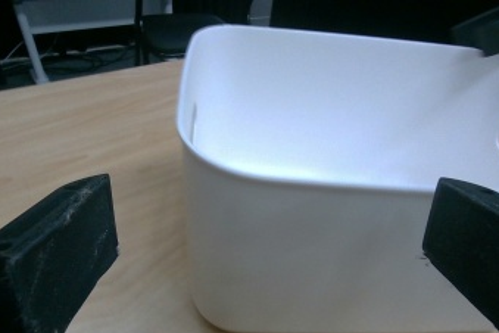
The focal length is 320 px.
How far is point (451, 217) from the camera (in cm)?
8.2
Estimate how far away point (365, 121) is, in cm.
30.3
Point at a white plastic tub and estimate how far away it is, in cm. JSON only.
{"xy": [330, 121], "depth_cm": 30.0}
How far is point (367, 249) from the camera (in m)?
0.156
